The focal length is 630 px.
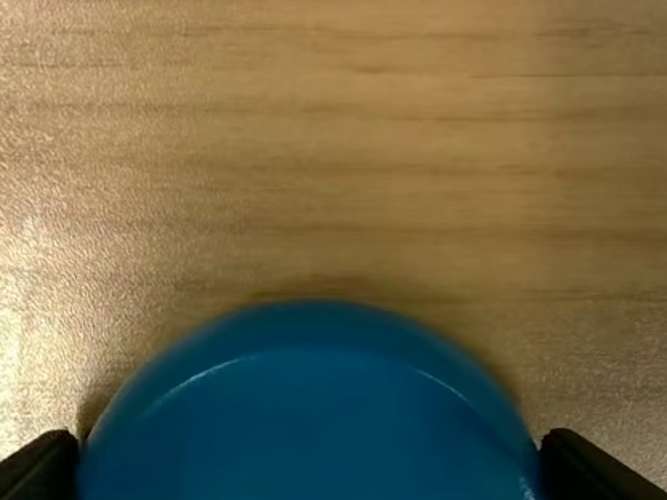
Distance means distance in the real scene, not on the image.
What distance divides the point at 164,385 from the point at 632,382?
7.4 centimetres

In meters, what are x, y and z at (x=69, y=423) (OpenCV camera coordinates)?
(-0.042, 0.028, 0.098)

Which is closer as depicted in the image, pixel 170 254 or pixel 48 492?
pixel 48 492

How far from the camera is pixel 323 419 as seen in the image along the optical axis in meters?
0.077

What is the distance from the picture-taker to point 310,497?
0.079m

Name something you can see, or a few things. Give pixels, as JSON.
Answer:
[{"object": "dark blue ring", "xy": [308, 428]}]

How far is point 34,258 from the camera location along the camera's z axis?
94mm

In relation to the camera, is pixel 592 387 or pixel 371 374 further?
pixel 592 387

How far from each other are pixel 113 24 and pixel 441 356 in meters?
0.067

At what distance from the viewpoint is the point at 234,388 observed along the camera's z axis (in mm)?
77

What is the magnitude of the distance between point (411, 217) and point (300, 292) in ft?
0.068

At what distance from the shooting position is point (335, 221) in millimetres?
96

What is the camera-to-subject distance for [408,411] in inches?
3.05

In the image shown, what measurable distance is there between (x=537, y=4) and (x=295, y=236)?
0.165 ft

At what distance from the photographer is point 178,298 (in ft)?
0.317

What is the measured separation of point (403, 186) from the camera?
9.6 centimetres

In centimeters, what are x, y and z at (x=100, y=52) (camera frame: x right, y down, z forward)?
(-3.5, -3.0, 9.1)
